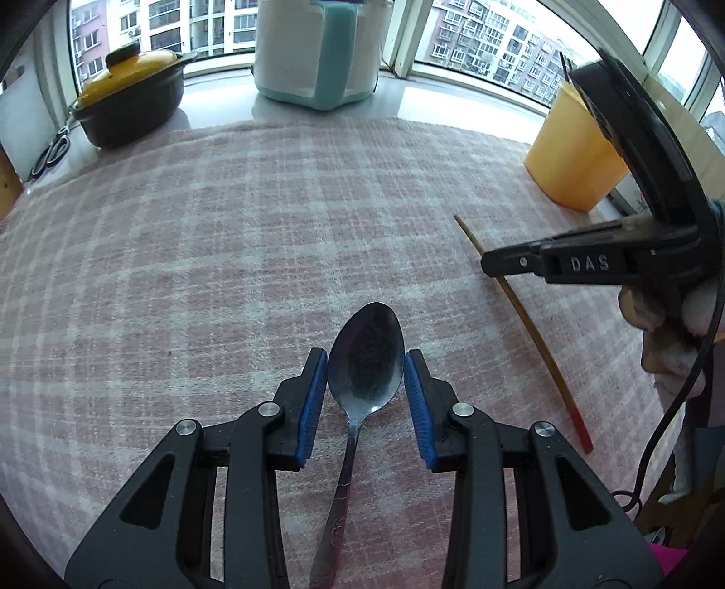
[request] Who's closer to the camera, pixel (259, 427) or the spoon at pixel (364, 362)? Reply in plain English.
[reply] Pixel (259, 427), by the look of it.
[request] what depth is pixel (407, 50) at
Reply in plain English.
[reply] It's about 368 millimeters away.
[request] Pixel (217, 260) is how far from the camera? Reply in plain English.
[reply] 162 millimeters from the camera.
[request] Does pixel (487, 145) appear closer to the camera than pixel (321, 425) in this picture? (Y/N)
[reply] N
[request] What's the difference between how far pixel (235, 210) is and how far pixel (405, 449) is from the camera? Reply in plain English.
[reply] Roughly 56 millimeters farther from the camera.
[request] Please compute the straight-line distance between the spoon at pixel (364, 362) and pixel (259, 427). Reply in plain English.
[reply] 60 millimeters or so.
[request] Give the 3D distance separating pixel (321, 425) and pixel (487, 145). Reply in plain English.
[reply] That's roughly 376 millimeters.
